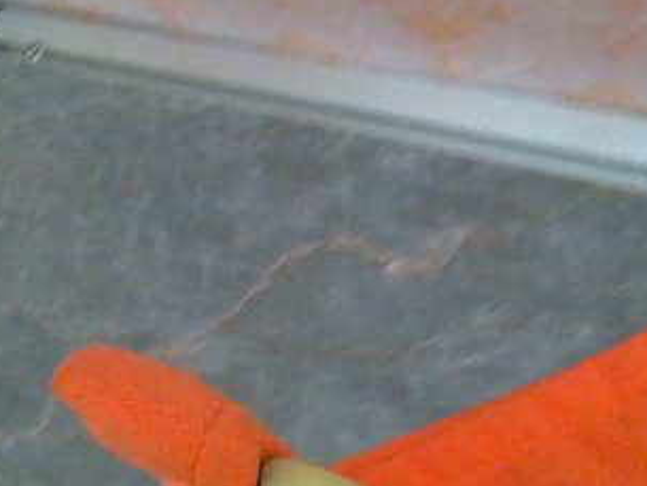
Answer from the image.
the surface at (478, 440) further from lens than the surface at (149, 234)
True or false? False.
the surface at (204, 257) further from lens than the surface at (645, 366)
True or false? True.
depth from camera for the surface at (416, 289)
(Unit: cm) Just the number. 32.5
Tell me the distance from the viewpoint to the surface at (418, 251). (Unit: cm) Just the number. 33.1
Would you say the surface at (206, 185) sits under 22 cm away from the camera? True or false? False.
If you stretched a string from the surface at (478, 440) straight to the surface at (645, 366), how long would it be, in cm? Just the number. 6.1
